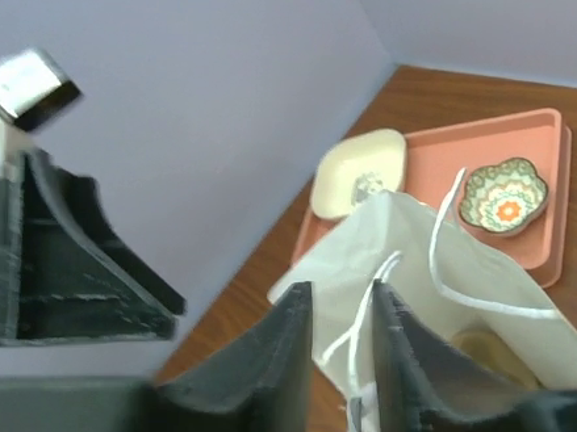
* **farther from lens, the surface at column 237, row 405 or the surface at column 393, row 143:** The surface at column 393, row 143
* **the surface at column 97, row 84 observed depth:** 67.0cm
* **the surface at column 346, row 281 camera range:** 37.8cm
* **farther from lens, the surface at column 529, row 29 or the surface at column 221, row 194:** The surface at column 221, row 194
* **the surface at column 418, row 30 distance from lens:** 80.0cm
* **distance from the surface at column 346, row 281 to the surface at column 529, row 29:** 46.9cm
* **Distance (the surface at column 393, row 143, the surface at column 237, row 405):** 68.0cm
